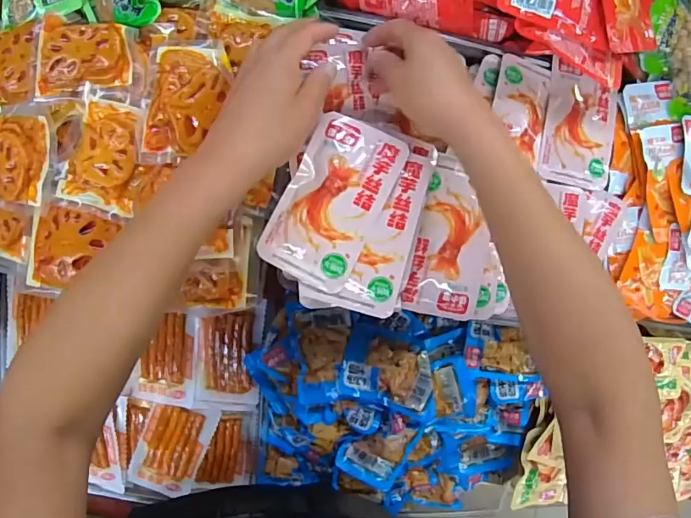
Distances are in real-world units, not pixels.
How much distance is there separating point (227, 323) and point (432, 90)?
1.000 ft

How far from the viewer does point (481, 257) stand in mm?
428

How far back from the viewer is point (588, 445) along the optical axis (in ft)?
0.97

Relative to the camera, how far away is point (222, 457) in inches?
21.39

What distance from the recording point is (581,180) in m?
0.45

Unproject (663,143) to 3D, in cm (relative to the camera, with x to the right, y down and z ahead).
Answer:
(31.0, -11.1, 43.6)

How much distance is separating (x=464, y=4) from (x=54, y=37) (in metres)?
0.35

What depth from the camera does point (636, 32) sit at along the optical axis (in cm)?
39.9

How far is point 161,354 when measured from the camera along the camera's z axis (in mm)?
511

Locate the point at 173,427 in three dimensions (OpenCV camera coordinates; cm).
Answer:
(-18.2, 17.9, 51.2)

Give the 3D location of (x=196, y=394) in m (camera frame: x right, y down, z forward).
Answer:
(-0.157, 0.142, 0.521)

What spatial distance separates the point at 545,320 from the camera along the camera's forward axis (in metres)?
0.33

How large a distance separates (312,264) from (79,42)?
263 millimetres

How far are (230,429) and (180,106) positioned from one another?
0.34 m

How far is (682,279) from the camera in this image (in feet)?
1.51

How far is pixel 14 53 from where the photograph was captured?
0.36 m
